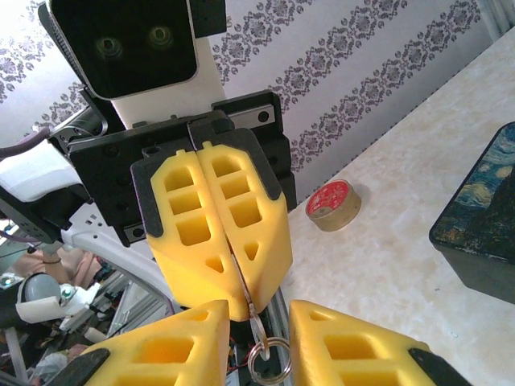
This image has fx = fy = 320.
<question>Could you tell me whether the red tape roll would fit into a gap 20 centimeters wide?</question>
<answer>Yes.</answer>
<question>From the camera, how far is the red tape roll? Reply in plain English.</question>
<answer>56.4 centimeters, roughly.</answer>
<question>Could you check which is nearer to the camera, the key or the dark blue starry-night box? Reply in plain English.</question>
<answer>The key is closest.</answer>
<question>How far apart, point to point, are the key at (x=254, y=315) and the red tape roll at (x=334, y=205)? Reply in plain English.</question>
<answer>48.5 centimeters</answer>
